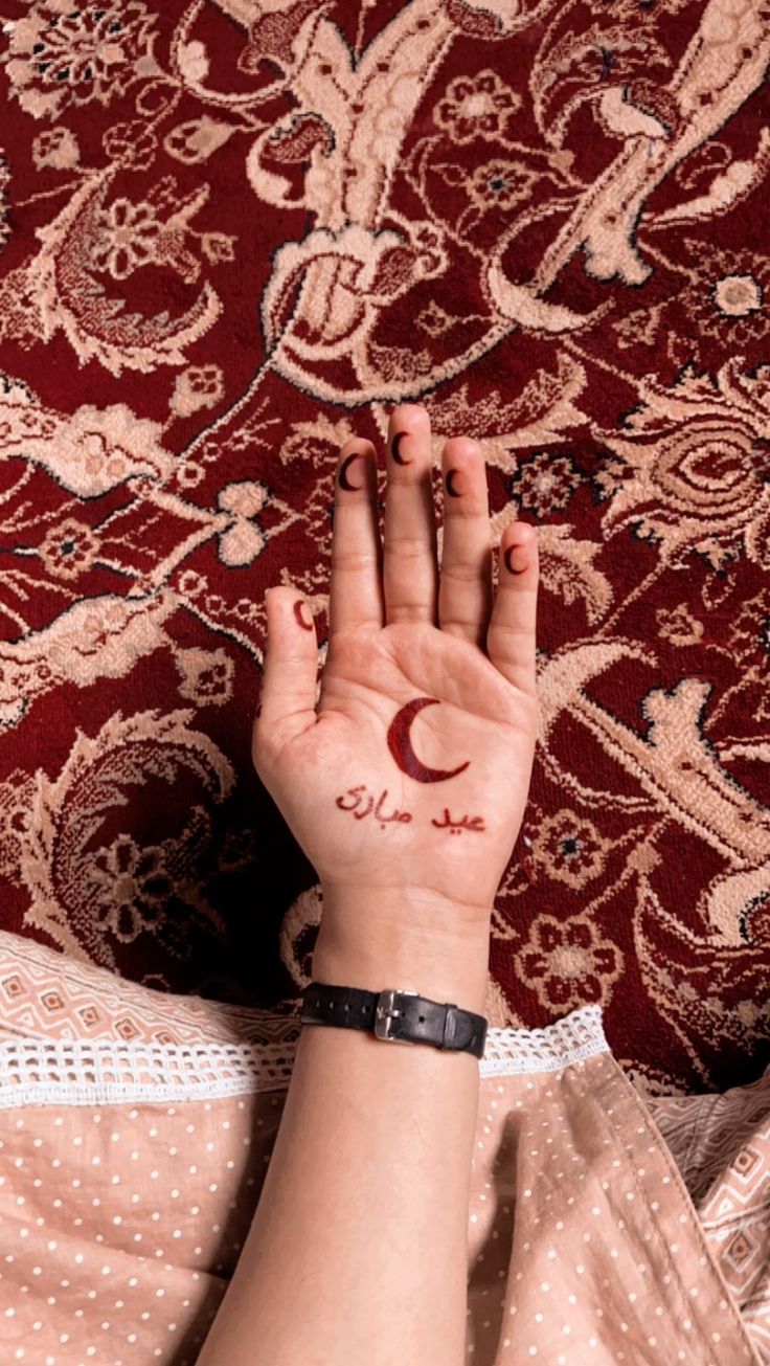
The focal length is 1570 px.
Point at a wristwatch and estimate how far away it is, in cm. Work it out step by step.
Pixel: (397, 1016)
Opposite edges: (303, 999), (484, 1034)
Size in pixels = sqrt((484 - 303)^2 + (1034 - 999)^2) = 184 px
Real size: about 6.1 cm
Distance from the camera = focal length * real size / size in pixels = 1570 * 6.1 / 184 = 52.0 cm
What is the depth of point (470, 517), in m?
0.56
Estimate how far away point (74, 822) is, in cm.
67.5
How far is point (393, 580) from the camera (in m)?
0.57
